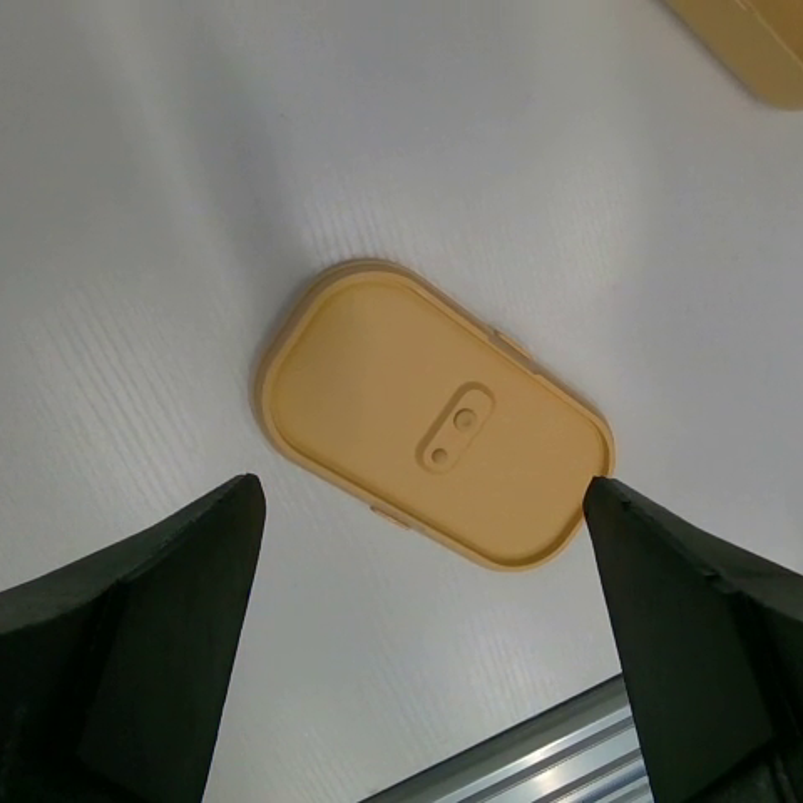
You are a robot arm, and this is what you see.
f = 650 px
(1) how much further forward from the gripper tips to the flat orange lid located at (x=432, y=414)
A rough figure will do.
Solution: Roughly 11 cm
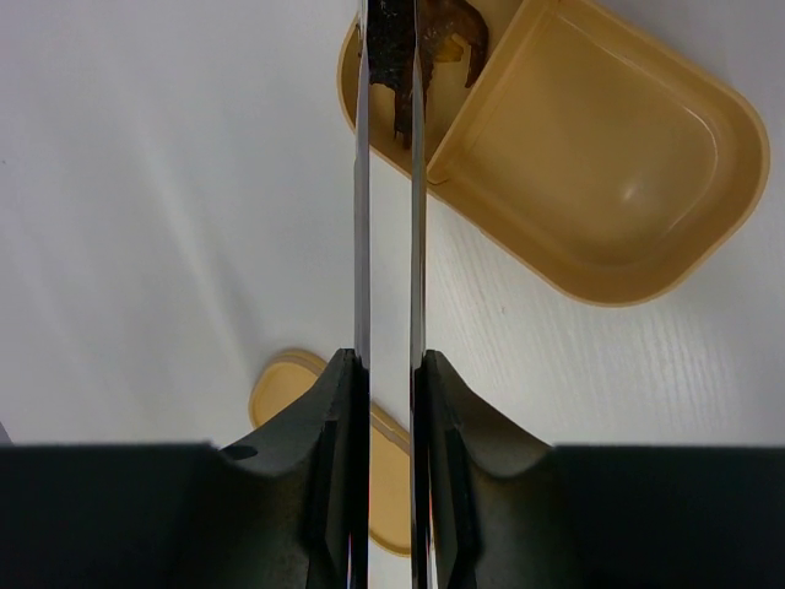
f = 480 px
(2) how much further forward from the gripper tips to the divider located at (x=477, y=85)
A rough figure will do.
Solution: Roughly 13 cm
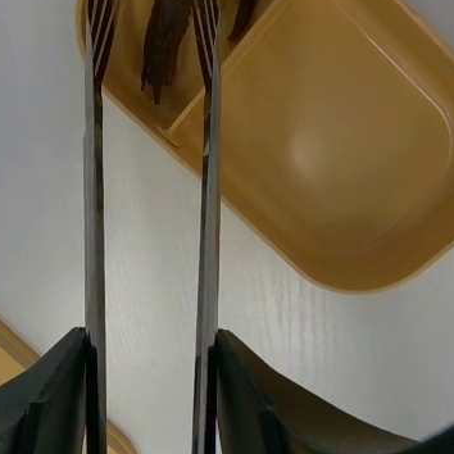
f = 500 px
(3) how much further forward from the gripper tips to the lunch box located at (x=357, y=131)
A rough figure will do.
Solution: Roughly 13 cm
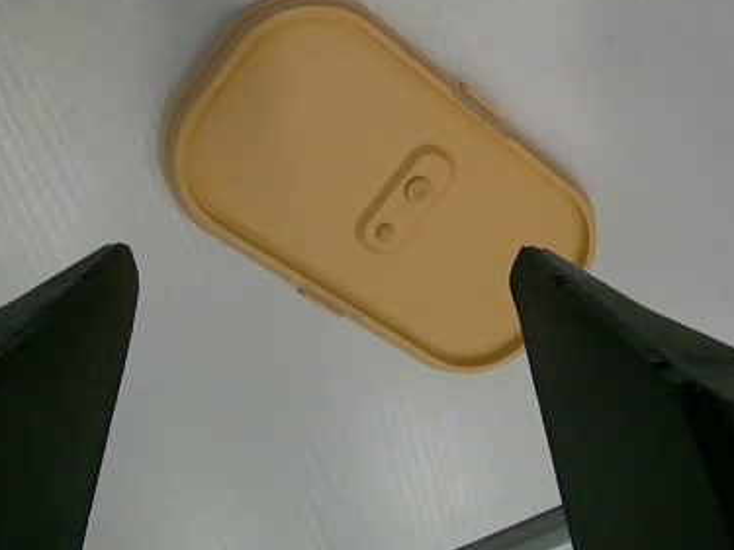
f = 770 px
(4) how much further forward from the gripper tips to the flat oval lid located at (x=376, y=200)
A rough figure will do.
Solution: Roughly 10 cm
